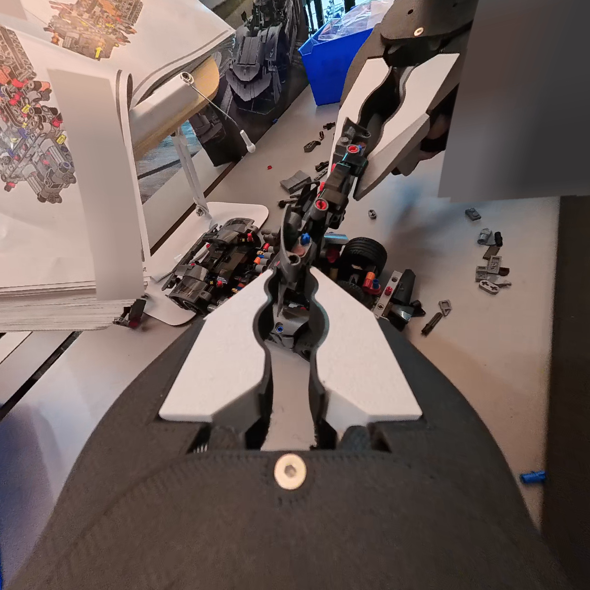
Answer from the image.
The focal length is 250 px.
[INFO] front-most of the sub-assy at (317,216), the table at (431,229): the sub-assy
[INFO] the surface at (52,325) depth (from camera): 19.2 cm
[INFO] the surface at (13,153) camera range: 16.8 cm
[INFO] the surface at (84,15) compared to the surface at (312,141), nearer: the surface at (84,15)
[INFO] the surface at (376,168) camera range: 17.6 cm
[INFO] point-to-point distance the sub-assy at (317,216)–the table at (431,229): 20.2 cm
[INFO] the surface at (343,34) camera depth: 46.5 cm
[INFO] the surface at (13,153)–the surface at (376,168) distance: 24.6 cm
